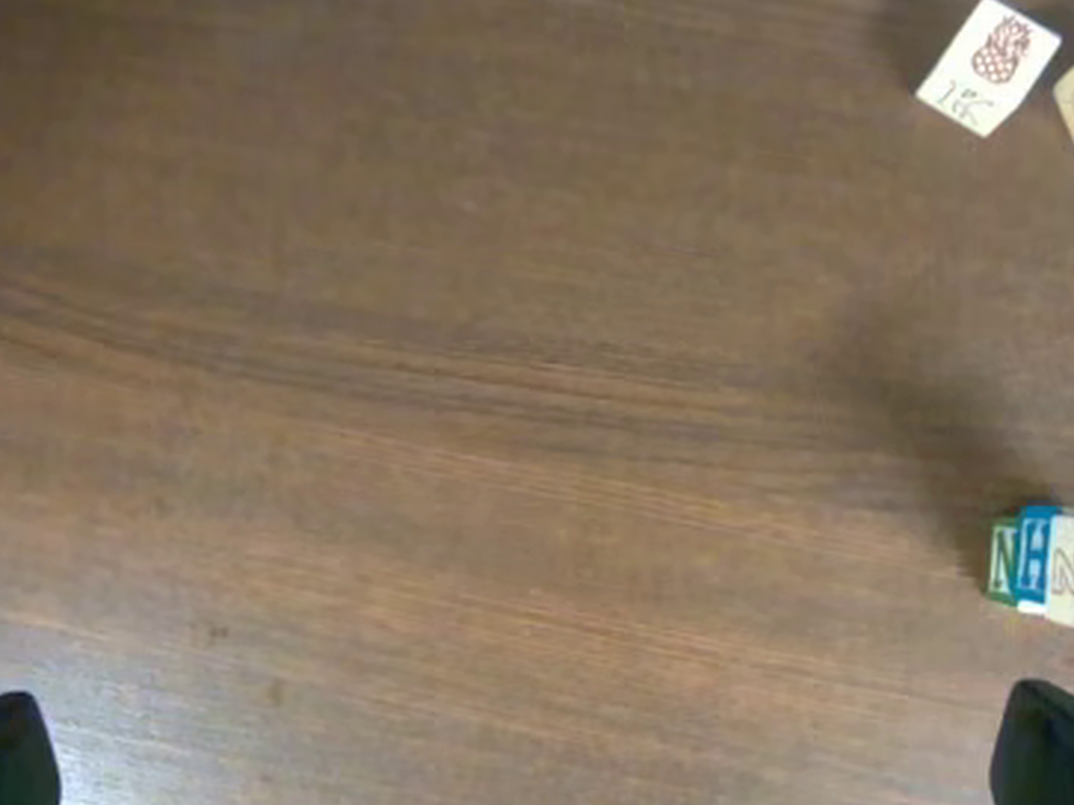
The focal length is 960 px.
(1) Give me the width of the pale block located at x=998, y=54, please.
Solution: 0.030 m.
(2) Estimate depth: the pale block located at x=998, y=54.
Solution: 0.328 m.
